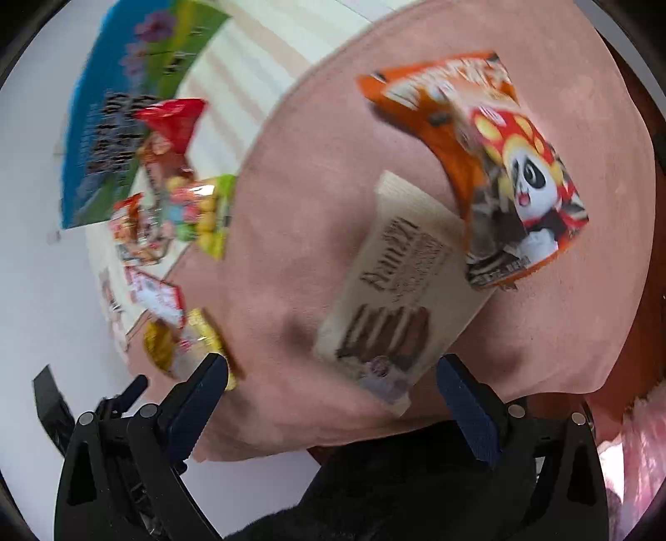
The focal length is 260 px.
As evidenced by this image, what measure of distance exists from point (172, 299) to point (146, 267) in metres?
0.064

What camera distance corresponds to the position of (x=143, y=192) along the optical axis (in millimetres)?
226

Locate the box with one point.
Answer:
(125, 109)

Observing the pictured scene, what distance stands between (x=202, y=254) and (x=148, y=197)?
11.0cm

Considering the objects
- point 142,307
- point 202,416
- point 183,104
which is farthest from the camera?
point 142,307

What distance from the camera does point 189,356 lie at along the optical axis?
275 mm

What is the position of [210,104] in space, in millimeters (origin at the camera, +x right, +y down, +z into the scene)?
(-102, -148, 159)

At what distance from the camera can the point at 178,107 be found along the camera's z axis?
154mm

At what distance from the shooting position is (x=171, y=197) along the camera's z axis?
20.4cm

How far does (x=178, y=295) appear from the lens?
25.2 centimetres

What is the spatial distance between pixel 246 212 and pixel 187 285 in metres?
0.122

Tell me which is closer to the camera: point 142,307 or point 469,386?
point 469,386

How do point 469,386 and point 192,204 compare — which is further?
point 192,204

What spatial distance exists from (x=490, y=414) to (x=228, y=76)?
0.841 feet

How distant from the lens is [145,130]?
173 millimetres

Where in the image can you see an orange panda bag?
(498, 167)

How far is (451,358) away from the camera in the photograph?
9.7 cm

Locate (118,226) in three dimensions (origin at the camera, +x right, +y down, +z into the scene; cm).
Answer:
(-28.0, -7.1, 24.3)

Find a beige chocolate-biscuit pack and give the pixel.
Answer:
(400, 288)

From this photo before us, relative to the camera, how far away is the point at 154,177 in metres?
0.207
